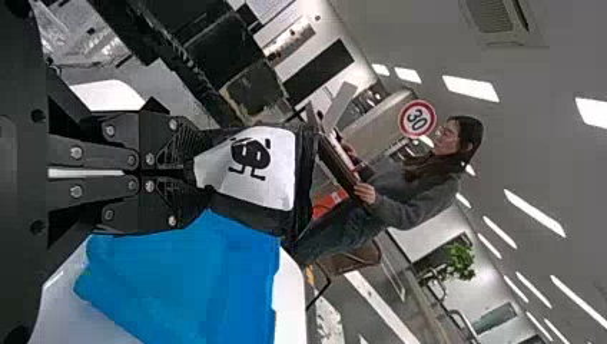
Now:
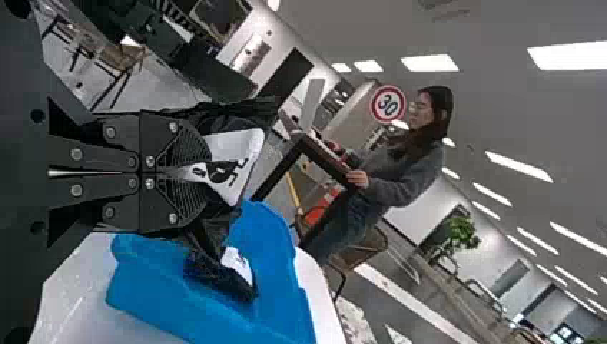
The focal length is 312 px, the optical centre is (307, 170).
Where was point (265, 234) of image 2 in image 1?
[254, 238]
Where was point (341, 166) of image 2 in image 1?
[352, 176]
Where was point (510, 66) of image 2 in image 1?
[553, 111]
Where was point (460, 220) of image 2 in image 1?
[460, 249]
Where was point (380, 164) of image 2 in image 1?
[391, 182]
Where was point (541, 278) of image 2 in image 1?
[527, 327]
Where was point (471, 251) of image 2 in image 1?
[463, 282]
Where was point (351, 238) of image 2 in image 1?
[345, 246]
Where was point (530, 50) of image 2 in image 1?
[579, 101]
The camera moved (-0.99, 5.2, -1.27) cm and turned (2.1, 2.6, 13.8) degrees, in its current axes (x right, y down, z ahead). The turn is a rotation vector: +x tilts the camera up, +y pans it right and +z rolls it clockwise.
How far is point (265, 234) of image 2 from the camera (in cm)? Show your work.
Same point in image 1: (254, 238)
Lens distortion: small
With the camera's turn undone = (254, 238) rotated by (-2.1, -2.6, -13.8) degrees = (258, 263)
Shift in y = 263 − 234 = 29 px
Pixels from centre = 263 − 170 = 93 px
Depth = (focal length × move down − pixels from centre × move ahead) / shift = (312 × 5.2 − 93 × (-1.27)) / 29 = (1622.4 − (-118.11)) / 29 = 1740.51 / 29 = 60.0 cm
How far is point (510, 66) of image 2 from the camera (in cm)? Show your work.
Same point in image 1: (553, 111)
Lens distortion: small
With the camera's turn undone = (553, 111) rotated by (-2.1, -2.6, -13.8) degrees = (510, 72)
Shift in y = 72 − 66 = 6 px, too small to triangulate
Depth by eye ≈ 298.0 cm
